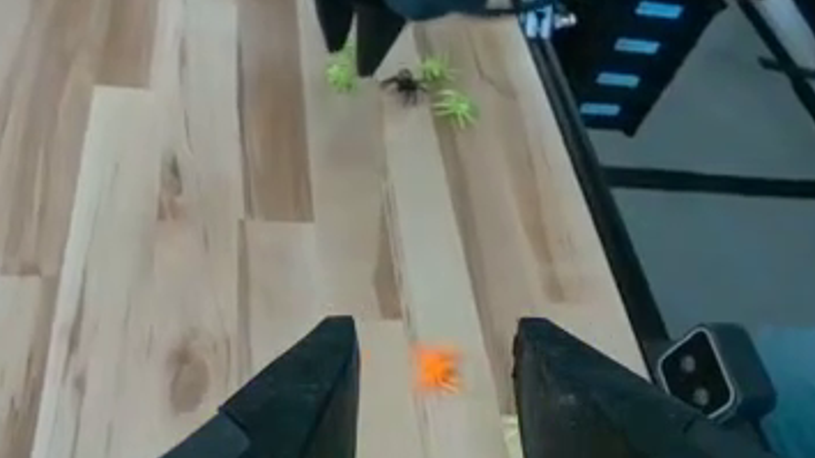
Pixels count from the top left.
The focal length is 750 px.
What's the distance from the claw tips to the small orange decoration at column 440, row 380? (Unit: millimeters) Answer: about 285 mm
